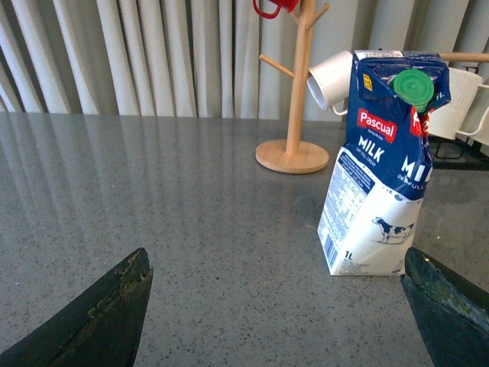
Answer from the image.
### To be at the wooden mug tree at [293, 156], must the green cap at [413, 84] go farther from the camera or closer to it?
Farther

### right or left: to end up in the horizontal centre of the frame, which way does the green cap at [413, 84] move?
Left

### Tell me: right or left, which direction moves the gripper toward the wooden mug tree?
Right

### In the camera image, is the wooden mug tree up or down from the green cap at [413, 84]?
Down

